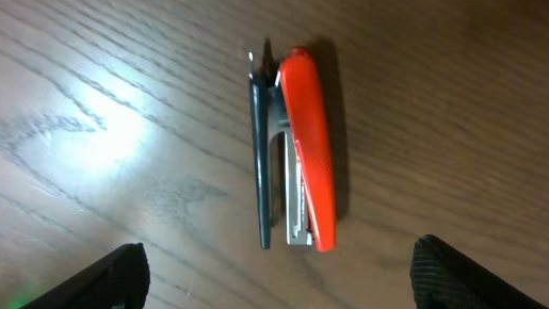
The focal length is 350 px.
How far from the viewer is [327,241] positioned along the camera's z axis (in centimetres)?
18.1

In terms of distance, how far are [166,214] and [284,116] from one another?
0.310 ft

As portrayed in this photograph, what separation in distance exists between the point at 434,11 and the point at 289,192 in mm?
109

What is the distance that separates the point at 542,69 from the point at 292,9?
123 millimetres

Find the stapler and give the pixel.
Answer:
(304, 149)

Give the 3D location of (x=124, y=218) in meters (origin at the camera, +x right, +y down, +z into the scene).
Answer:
(-0.087, 0.037, 0.202)

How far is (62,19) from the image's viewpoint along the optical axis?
0.16 meters

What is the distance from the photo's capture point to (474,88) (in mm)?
167

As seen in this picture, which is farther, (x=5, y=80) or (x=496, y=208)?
(x=496, y=208)

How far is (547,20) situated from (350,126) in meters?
0.10

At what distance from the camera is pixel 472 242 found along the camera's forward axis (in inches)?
7.95

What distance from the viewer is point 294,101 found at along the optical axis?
0.490 feet

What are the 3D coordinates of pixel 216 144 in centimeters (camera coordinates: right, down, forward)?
(-3.0, -0.5, 18.2)

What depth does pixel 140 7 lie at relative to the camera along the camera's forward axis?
15.7 cm

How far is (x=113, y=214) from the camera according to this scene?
20.1 centimetres

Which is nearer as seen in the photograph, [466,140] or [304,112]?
[304,112]

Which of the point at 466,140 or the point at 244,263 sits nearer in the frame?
the point at 466,140

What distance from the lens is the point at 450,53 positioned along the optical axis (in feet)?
0.53
